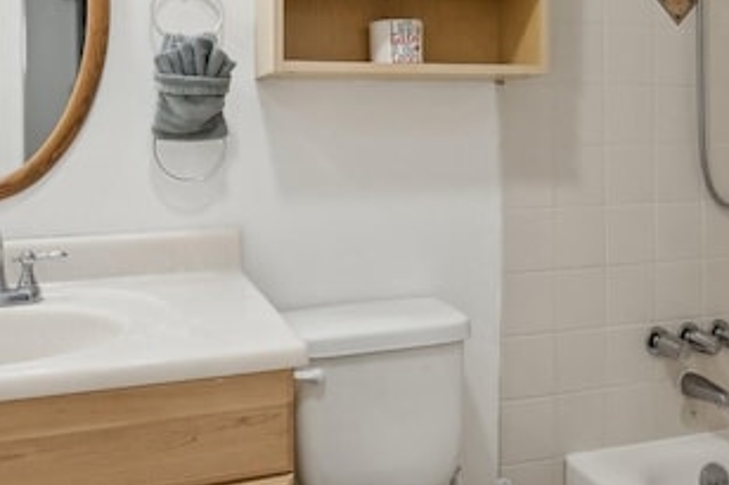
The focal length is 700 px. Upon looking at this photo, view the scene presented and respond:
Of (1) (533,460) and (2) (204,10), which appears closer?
(2) (204,10)

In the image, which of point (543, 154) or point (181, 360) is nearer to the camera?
point (181, 360)

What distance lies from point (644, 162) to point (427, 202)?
62 cm

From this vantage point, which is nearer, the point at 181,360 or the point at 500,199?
the point at 181,360

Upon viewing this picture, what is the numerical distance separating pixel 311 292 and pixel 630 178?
886mm

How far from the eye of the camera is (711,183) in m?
1.89

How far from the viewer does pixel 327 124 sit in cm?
158

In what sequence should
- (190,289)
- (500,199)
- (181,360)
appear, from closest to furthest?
(181,360) < (190,289) < (500,199)

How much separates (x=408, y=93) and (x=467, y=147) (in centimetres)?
20

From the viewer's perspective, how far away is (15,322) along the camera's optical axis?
123cm

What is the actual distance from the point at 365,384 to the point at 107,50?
0.86m

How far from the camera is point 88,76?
1386 millimetres

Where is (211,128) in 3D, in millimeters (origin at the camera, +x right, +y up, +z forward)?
(-322, 240, 1442)

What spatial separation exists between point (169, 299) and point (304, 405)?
1.07 feet

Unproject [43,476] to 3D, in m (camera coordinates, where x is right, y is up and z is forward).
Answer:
(-0.41, -0.30, 0.90)

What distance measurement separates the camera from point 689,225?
191cm

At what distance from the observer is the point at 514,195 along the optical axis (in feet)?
5.67

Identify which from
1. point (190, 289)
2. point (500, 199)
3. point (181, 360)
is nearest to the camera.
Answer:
point (181, 360)

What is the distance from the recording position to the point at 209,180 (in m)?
1.51

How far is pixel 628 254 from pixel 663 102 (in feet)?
1.34

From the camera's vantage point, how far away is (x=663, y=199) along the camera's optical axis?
1.88 meters

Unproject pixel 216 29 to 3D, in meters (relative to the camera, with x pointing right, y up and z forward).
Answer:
(-0.32, 0.46, 1.47)

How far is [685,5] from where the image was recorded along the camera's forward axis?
184 cm
